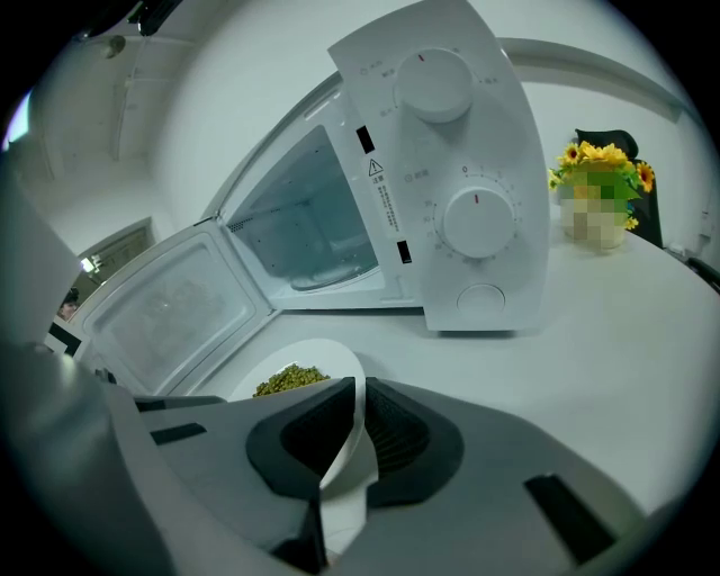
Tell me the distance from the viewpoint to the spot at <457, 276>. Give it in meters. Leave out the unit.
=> 0.111
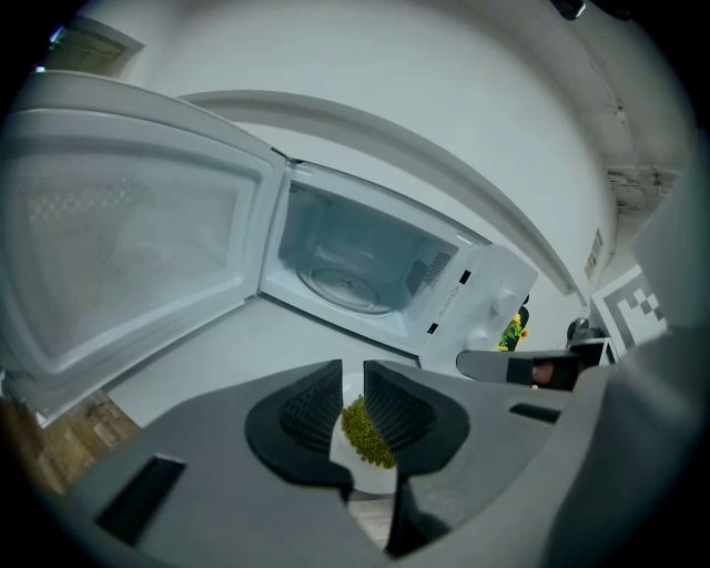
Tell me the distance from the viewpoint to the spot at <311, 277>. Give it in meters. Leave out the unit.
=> 0.365
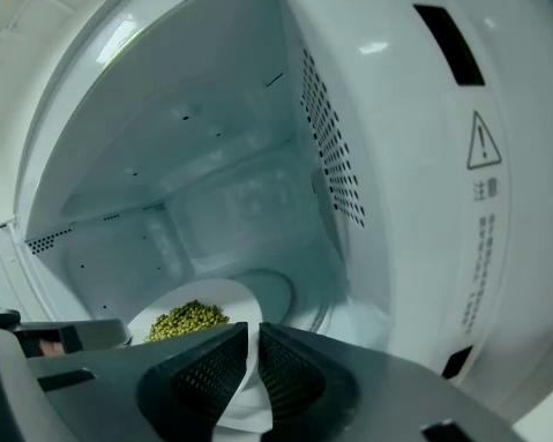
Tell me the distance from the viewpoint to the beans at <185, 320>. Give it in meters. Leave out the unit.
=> 0.127
